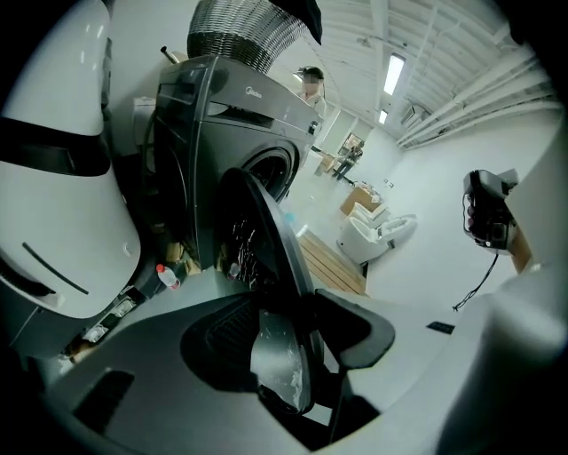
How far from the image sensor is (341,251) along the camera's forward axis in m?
1.805

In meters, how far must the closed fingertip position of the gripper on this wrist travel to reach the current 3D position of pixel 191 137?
0.344

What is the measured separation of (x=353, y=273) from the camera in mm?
1398

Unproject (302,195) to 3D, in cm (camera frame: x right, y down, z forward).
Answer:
(33.6, -61.6, 254.0)

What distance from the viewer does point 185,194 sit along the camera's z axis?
0.332m

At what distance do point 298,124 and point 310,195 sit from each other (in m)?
2.309

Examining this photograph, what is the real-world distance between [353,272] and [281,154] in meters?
1.482

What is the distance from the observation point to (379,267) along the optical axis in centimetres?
142.0

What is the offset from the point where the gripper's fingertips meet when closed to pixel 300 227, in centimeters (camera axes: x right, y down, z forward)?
(20.2, -5.0, 167.7)

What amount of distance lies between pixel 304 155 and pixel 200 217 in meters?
0.549

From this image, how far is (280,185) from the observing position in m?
0.693

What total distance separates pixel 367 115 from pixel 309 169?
124.50 inches

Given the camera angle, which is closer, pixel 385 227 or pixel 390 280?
pixel 390 280

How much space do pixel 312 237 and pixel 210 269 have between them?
3.784ft

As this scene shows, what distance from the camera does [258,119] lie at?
0.281 m

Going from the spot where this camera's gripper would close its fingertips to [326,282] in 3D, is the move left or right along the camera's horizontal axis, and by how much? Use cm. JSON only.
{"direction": "right", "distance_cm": 34.6}

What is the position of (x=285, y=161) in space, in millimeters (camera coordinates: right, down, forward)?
(2, -283, 544)

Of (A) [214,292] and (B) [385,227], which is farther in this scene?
(B) [385,227]

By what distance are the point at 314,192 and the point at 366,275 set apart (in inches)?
77.73

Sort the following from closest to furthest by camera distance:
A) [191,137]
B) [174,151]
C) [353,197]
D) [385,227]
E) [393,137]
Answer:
[191,137]
[174,151]
[385,227]
[353,197]
[393,137]

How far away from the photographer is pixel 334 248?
1.769 meters

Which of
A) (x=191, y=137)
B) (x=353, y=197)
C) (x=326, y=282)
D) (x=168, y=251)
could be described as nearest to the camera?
(x=191, y=137)

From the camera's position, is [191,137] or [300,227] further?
[300,227]

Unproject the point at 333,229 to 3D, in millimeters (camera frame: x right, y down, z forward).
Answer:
(785, 47, 2096)

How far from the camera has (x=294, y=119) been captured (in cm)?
36.5

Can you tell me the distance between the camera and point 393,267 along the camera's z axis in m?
1.183

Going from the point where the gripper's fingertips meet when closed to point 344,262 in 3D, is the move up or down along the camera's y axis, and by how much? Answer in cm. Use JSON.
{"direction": "down", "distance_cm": 37.3}
